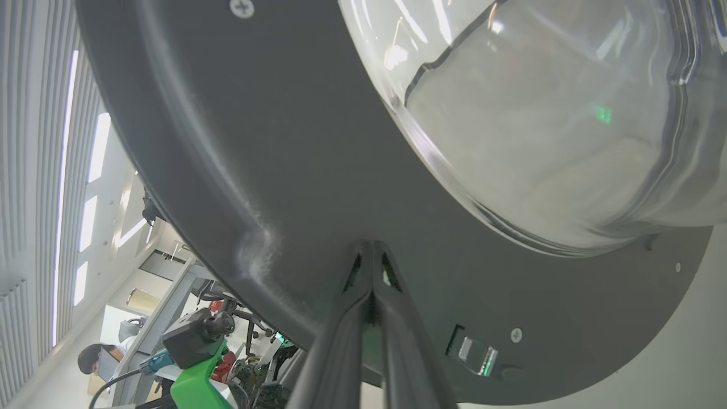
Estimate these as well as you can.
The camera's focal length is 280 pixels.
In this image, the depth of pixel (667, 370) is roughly 397 millimetres.
